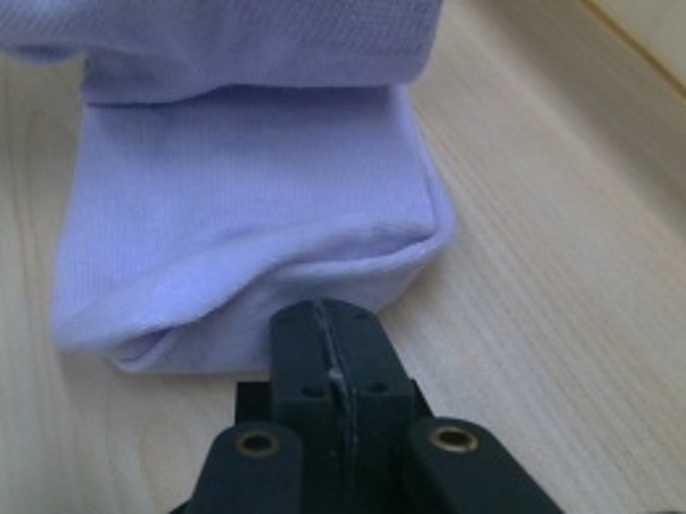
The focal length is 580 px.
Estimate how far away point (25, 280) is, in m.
0.131
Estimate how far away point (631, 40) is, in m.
0.146
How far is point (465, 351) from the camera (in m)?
0.115
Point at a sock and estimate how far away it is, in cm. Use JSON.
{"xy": [259, 201], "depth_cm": 10.3}
